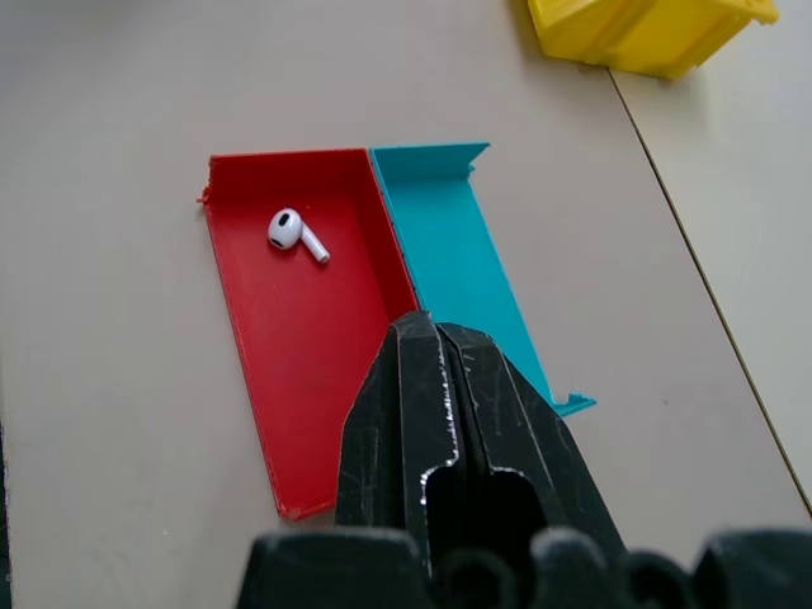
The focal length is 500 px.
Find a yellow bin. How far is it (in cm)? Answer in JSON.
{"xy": [661, 38], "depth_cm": 36.2}
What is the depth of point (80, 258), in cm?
20.6
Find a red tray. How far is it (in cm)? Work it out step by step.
Pixel: (308, 320)
Opposite edges: (237, 342), (415, 299)
Size in pixels = √((415 - 237)² + (342 - 299)²) = 183 px
Real size ≈ 7.9 cm
Distance from the camera = focal length · real size / size in pixels = 500 · 7.9 / 183 = 21.6 cm
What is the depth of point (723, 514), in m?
0.272
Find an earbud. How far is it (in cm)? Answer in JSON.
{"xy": [286, 229], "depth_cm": 22.8}
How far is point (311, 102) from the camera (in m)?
0.276
